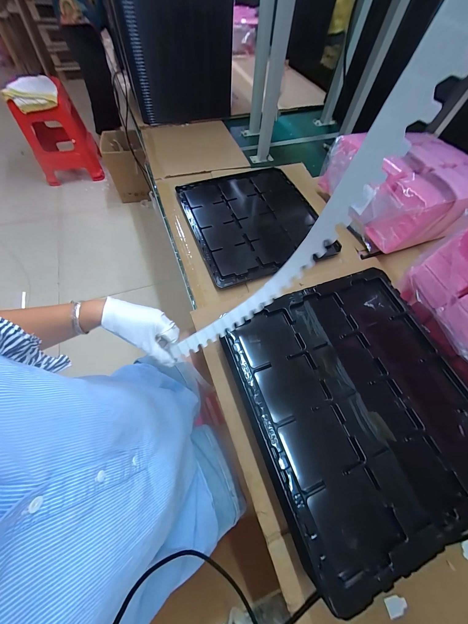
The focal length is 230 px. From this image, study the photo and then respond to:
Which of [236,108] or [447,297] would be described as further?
[236,108]

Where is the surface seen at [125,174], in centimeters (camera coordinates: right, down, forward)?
(-69.5, -88.1, 145.1)

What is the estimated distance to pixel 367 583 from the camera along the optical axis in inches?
9.74

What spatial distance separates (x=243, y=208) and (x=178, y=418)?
21.72 inches

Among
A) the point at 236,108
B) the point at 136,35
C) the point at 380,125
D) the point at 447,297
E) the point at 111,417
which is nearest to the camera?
the point at 380,125

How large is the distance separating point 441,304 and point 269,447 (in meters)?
0.378

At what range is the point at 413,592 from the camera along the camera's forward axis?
0.310 meters

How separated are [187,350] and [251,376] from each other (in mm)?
126

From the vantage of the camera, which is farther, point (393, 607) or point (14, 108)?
point (14, 108)

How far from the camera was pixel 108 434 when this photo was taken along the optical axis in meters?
0.260

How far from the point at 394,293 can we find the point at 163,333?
0.436m

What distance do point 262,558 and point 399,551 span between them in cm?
56.1

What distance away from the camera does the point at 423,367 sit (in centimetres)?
48.4

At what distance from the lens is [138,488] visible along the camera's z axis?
0.270m

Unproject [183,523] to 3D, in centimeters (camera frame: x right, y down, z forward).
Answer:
(-8.5, 35.3, 37.7)

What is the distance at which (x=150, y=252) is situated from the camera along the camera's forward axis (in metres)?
1.780

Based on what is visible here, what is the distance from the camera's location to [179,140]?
83.1 cm

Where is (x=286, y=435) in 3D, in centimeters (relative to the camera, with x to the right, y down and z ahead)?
(7.9, 18.4, 33.7)

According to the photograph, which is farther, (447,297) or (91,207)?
(91,207)

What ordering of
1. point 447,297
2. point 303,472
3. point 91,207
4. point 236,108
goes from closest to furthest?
point 303,472, point 447,297, point 236,108, point 91,207

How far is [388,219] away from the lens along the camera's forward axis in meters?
0.500

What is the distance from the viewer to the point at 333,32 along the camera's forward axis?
1.107 meters

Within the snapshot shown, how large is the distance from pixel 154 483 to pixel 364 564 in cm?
26.4
